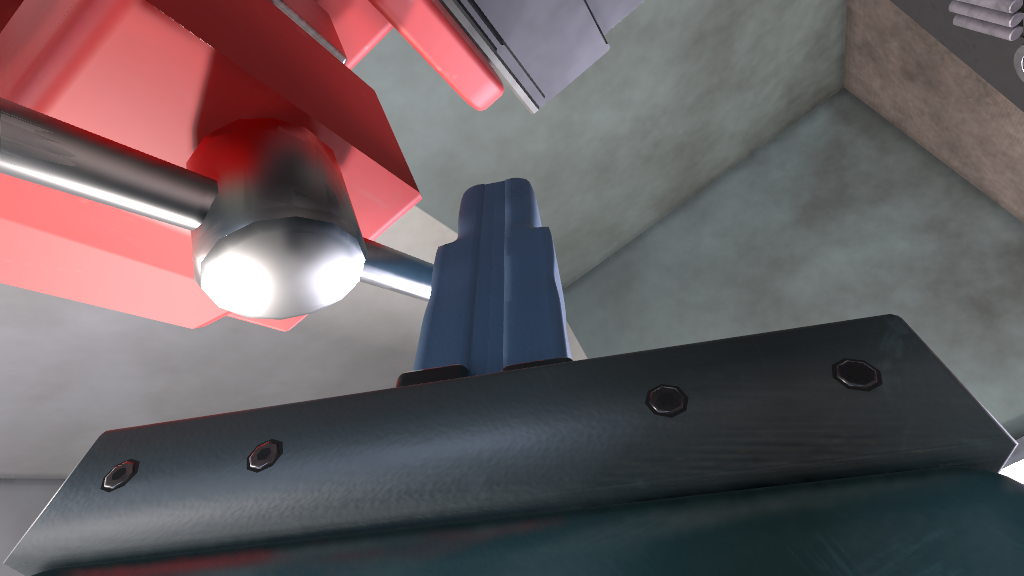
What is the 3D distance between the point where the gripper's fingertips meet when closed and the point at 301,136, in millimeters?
64

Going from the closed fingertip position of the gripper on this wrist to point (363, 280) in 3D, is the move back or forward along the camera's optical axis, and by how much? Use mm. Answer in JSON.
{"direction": "back", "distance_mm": 36}

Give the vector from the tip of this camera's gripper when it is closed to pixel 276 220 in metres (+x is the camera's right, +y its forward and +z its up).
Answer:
(-0.036, -0.067, -0.011)

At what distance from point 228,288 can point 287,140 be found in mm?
30

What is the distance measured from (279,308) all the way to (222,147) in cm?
3.1

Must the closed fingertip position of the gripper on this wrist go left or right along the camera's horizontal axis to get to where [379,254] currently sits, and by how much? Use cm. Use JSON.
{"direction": "left", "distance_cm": 2.7}

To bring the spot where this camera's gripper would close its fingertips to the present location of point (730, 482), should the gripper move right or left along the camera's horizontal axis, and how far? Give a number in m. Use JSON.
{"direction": "right", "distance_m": 0.024}

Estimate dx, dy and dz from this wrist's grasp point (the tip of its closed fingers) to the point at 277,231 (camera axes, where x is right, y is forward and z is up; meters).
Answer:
(-0.036, -0.066, -0.013)

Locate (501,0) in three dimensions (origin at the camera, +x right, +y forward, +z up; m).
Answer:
(-0.004, 0.193, 0.108)

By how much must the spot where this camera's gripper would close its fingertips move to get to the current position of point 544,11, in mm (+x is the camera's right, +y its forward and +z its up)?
(16, 52, 87)

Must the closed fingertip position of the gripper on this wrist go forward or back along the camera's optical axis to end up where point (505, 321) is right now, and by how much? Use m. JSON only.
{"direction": "back", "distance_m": 0.056}

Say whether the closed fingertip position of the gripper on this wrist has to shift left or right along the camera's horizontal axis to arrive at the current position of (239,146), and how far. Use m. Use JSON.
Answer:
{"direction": "left", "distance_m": 0.046}

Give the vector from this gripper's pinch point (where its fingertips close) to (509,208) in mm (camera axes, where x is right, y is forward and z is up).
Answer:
(2, -21, -2)

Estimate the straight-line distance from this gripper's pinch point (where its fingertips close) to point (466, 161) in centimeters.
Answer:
123.6

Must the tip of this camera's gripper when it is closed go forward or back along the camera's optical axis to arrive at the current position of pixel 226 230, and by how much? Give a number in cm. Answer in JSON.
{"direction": "back", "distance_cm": 6.8}

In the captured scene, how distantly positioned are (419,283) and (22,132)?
7.3 centimetres

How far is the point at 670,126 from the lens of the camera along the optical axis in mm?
1554

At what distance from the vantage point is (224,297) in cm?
9.2

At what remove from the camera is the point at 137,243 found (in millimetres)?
121

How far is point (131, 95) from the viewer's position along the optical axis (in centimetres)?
8.9
